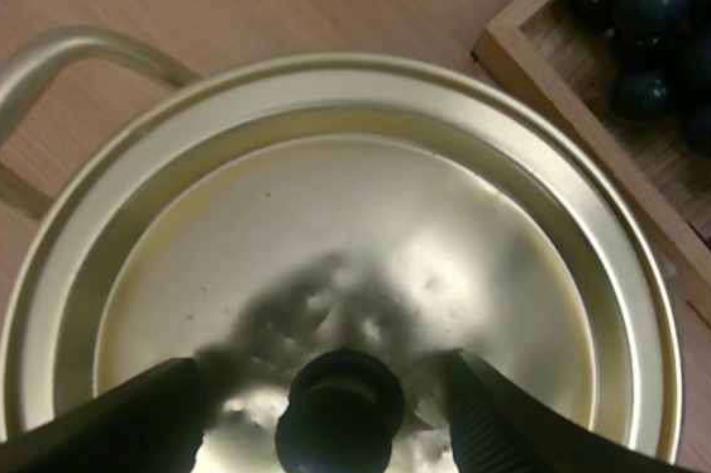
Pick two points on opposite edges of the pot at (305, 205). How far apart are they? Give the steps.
Actual span: about 16.3 cm
Edges: (13, 295), (666, 295)
Span in the image = 666 - 13 = 653 px
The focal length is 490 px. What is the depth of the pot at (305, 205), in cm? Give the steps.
Distance from the camera = focal length * actual span / span in the image = 490 * 16.3 / 653 = 12.2 cm
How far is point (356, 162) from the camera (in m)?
0.128
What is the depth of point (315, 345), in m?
0.136
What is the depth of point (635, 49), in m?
0.159
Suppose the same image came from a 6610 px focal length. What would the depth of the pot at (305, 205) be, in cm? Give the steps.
Distance from the camera = focal length * actual span / span in the image = 6610 * 16.3 / 653 = 165.0 cm
